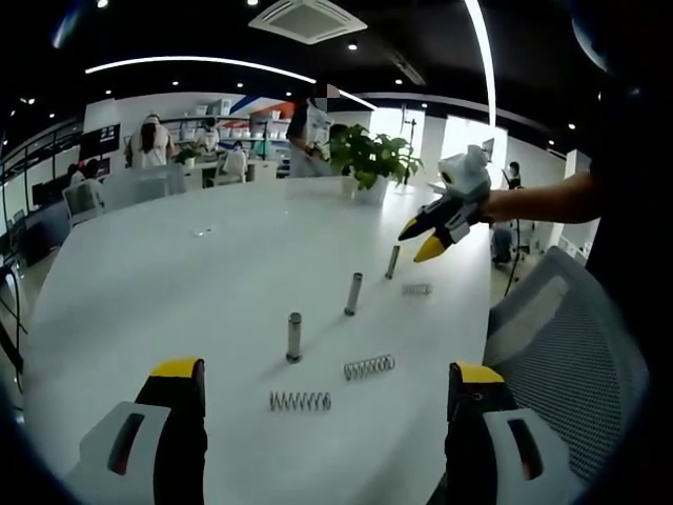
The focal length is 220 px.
(1) Looking at this photo, is the spot at column 331, row 231 or the spot at column 472, row 157 farther from where the picture was taken?
Solution: spot at column 331, row 231
(2) What is the direct line distance between the spot at column 306, row 76 and the spot at column 481, row 133? Give it in cm. Just the number.
Solution: 418.2
(3) Determine whether the spot at column 165, row 225 is positioned farther from the camera than the spot at column 481, row 133. (Y/N)
Solution: N
(4) Find the distance between the spot at column 178, row 253 and the camera. Give it in cm. Just the number.
Solution: 36.9
(5) Are the camera and the spot at column 306, row 76 separated by more than 300 centimeters? (Y/N)
Solution: Y
(6) For this image, determine the depth of the spot at column 270, row 415. Give it in cm. Just the number.
Solution: 15.2
